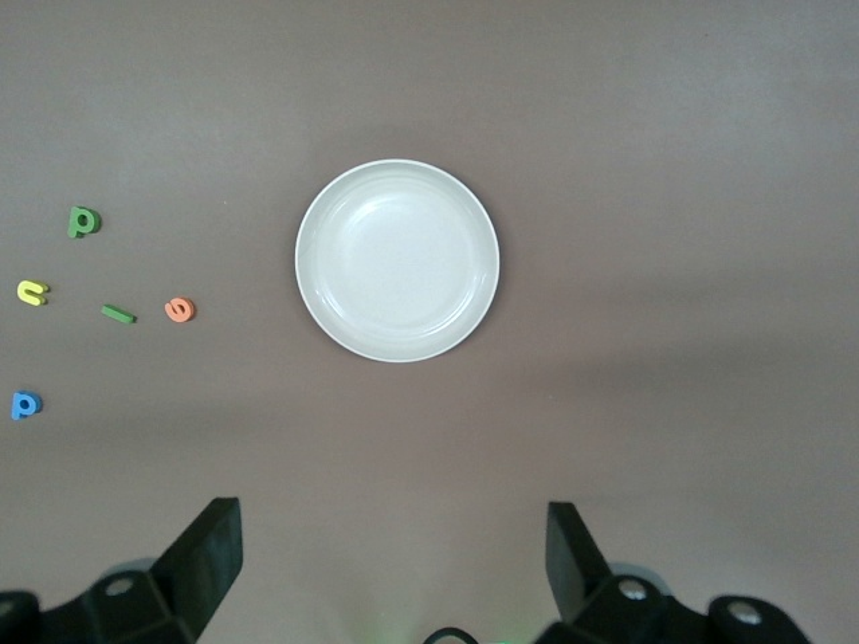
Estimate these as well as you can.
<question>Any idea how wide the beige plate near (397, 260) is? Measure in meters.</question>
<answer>0.198m</answer>
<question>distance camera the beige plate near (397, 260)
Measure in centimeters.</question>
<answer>52.0cm</answer>
